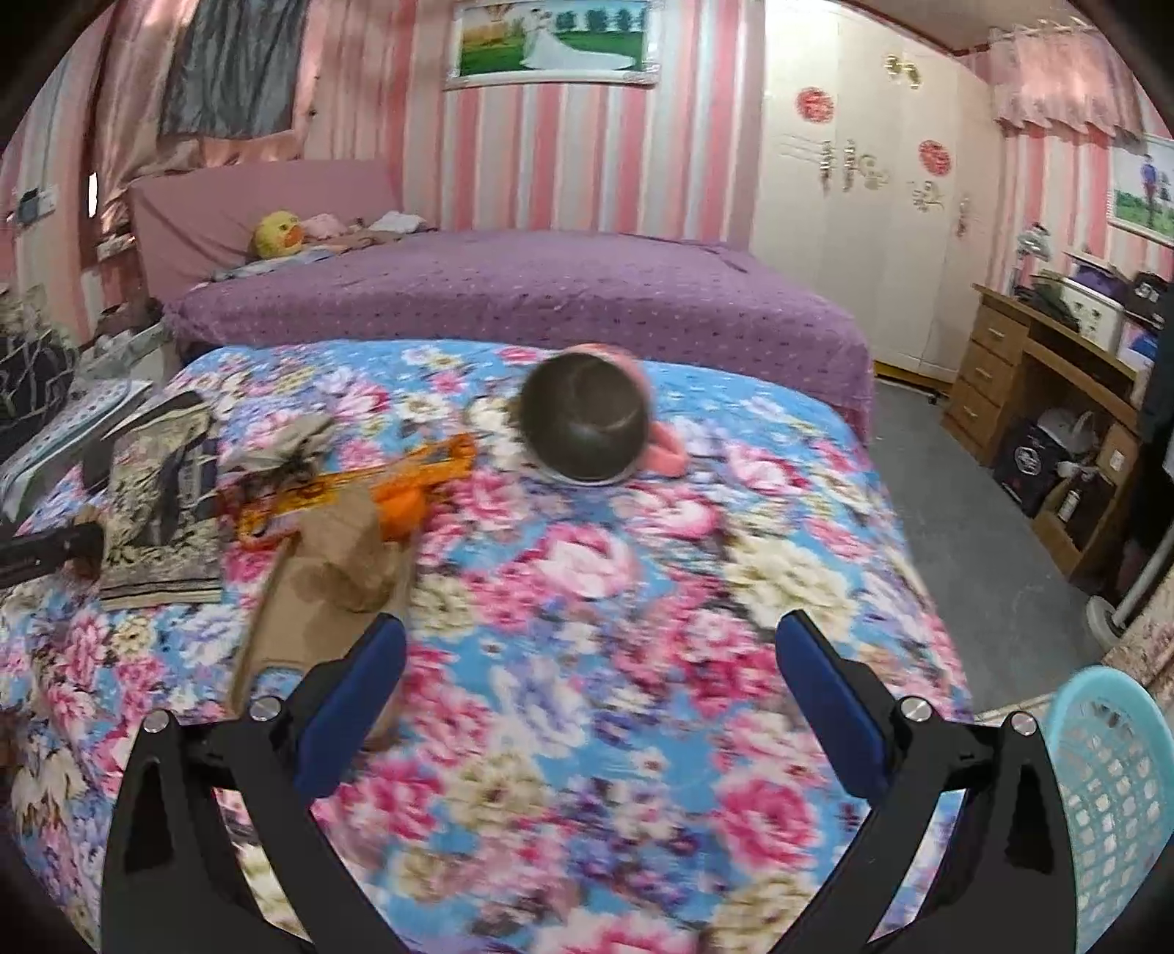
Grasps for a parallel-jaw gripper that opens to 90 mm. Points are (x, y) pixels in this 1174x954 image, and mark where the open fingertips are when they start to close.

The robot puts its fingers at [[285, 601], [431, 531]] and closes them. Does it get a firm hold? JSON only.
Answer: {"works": true}

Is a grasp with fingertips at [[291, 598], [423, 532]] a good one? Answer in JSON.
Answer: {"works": true}

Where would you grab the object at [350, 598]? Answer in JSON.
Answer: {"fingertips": [[304, 595], [416, 545]]}

